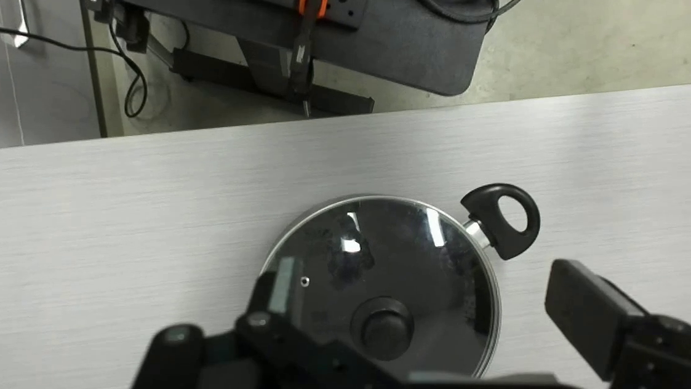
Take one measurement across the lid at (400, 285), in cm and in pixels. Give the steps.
Physical size: about 23.0 cm
Opposite edges: (285, 235), (497, 328)
Apparent size = sqrt((497 - 285)^2 + (328 - 235)^2) = 232 px
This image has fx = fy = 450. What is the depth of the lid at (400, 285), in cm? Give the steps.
Depth = focal length * physical size / apparent size = 450 * 23.0 / 232 = 44.6 cm
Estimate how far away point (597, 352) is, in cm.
13.2
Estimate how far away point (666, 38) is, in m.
1.377
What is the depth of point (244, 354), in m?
0.111
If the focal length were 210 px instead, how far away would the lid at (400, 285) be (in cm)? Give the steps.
Depth = focal length * physical size / apparent size = 210 * 23.0 / 232 = 20.8 cm
